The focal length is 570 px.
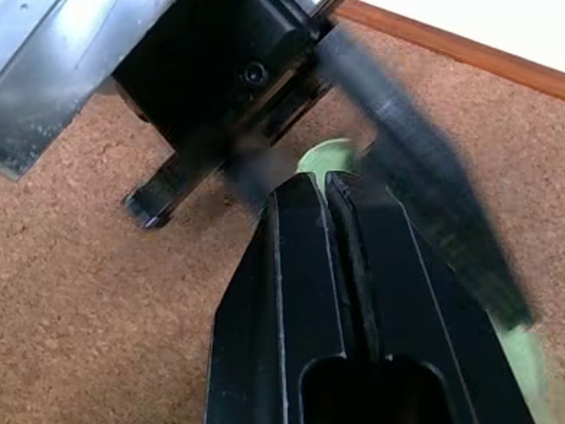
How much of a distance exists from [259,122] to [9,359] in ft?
0.342

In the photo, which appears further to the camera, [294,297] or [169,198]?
[169,198]

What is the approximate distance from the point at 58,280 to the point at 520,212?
16.1cm

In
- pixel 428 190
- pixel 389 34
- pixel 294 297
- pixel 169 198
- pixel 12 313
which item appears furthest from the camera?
pixel 389 34

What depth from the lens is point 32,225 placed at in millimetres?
203

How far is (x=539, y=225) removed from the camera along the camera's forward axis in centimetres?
19.9

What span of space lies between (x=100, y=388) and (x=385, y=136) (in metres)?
0.107

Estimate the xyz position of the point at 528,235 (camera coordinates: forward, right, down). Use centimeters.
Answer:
(19.6, 8.4, 0.8)

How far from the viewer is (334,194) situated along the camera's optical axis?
0.278 feet

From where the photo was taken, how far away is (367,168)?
0.372 feet

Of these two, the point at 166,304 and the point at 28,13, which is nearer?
the point at 28,13

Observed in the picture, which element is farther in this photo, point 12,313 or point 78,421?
point 12,313

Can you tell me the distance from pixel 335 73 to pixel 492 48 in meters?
0.178

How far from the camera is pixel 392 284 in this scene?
6.6 cm

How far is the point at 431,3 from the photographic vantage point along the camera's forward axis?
0.329 metres

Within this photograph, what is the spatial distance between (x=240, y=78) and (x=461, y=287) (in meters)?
0.072

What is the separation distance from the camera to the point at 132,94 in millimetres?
129

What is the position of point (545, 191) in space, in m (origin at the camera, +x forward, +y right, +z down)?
(0.209, 0.096, -0.008)

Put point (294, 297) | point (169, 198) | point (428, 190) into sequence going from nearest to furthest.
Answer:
1. point (294, 297)
2. point (428, 190)
3. point (169, 198)

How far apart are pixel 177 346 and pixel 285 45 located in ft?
0.318

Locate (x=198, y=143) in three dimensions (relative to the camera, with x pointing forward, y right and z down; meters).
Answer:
(0.131, -0.019, -0.016)

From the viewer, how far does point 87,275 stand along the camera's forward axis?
18.8cm

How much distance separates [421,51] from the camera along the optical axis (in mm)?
278
